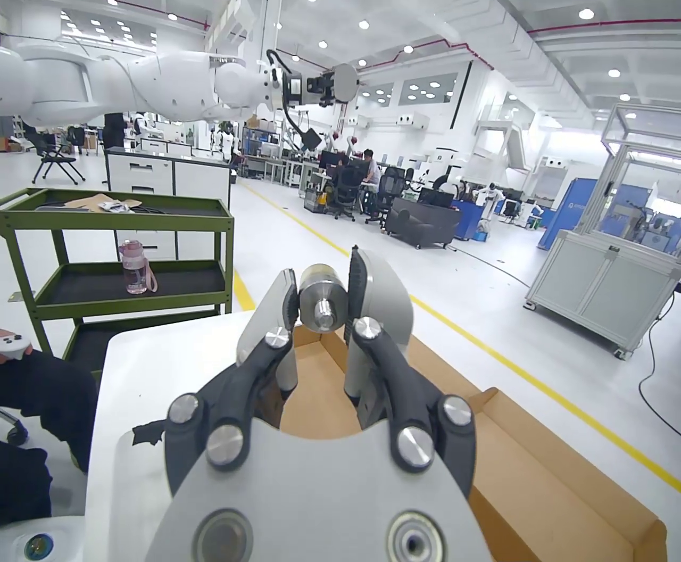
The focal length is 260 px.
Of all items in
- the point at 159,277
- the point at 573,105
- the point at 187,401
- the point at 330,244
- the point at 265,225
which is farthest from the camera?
the point at 573,105

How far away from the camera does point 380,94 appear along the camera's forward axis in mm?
6236

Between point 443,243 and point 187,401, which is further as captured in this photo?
point 443,243

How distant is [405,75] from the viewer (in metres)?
5.897

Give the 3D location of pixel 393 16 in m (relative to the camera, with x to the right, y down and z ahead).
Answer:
(1.061, -4.337, 4.122)

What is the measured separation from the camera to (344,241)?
3.176 m

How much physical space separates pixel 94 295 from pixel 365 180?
4.218m

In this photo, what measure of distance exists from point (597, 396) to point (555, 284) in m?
0.933

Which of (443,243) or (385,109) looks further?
(385,109)

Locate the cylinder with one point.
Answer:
[318,306]

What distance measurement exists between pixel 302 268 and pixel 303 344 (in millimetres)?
1725

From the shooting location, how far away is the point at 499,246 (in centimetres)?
407.4

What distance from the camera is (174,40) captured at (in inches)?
201.01

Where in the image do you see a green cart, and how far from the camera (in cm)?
(107,249), 195.6 cm

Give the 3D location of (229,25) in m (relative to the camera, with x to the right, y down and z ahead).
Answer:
(-1.693, -3.971, 3.926)

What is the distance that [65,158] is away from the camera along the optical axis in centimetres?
326.6

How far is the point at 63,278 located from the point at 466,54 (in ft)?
23.505

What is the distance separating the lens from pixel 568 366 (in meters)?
1.522

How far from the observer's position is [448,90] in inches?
218.30
